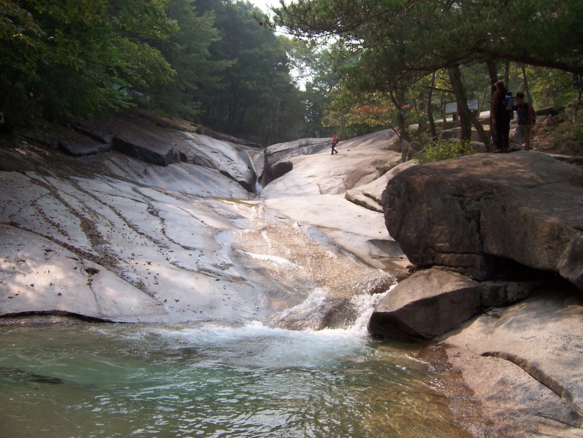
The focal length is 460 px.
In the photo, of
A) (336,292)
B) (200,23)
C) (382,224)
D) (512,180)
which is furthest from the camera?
(200,23)

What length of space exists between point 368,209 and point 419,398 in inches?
399

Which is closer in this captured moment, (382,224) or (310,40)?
(310,40)

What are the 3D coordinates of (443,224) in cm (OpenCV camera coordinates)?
(259, 10, 789)

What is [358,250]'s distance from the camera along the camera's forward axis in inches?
450

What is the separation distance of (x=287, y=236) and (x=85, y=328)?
6.27m

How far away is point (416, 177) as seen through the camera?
27.8 ft

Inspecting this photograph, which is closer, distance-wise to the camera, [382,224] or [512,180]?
[512,180]

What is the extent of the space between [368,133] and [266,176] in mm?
7764

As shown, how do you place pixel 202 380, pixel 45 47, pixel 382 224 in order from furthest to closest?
pixel 382 224
pixel 45 47
pixel 202 380

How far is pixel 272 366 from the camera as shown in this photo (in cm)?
557

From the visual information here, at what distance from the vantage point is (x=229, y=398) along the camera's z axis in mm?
4492

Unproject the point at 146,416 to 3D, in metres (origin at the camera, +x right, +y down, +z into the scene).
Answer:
(-1.23, 1.68, 3.94)

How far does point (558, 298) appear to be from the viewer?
237 inches

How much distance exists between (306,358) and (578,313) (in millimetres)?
3272

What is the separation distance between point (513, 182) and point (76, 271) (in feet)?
23.7

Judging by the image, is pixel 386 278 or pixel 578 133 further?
pixel 578 133

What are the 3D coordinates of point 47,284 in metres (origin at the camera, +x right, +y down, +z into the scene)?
(-3.70, 1.00, 7.02)

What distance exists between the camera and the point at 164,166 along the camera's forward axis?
19.0 metres

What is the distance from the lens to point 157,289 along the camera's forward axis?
7.87 metres

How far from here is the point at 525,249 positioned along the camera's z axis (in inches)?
254

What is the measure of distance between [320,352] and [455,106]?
11.8m

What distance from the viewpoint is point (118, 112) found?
2136cm
